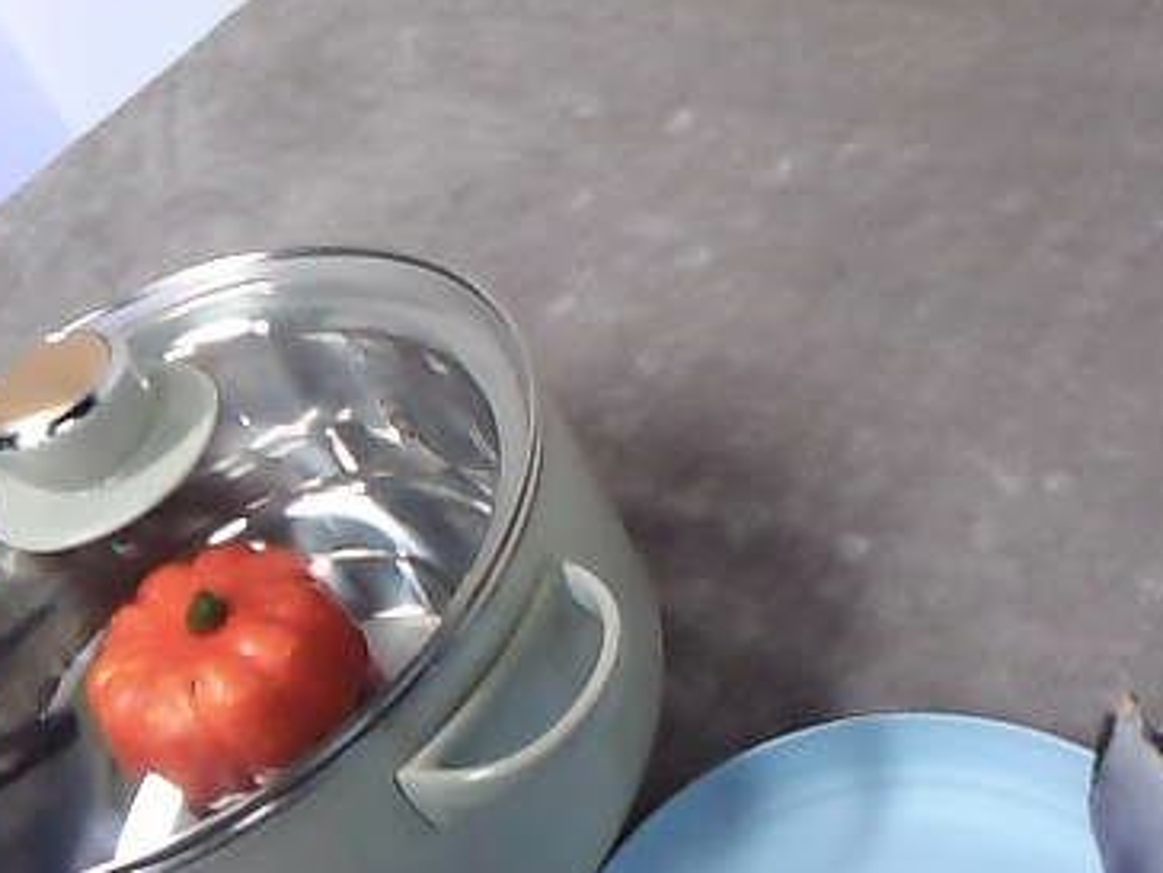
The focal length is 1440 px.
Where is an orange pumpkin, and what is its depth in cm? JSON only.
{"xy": [225, 673], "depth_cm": 41.5}
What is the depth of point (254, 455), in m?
0.523
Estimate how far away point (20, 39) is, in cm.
155.3
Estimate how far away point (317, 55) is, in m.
0.927
